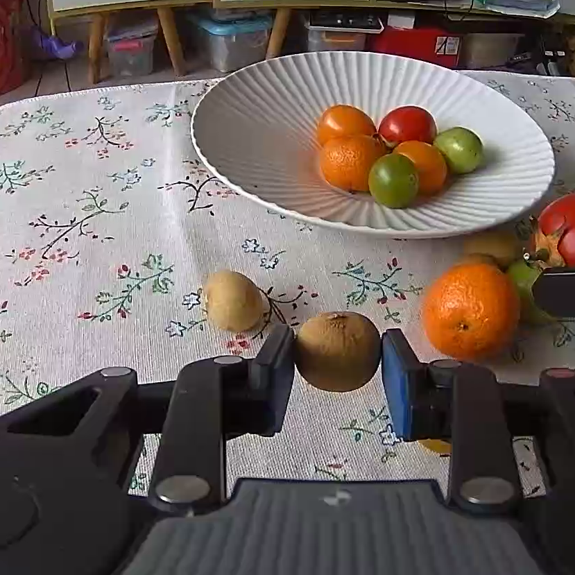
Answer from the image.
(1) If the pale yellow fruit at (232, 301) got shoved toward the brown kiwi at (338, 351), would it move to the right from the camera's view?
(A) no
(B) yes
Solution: B
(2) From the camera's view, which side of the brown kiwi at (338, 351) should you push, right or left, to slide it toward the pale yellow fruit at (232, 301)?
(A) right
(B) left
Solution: A
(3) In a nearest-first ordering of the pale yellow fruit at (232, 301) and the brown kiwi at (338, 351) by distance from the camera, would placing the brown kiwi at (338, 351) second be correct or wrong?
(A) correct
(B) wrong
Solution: B
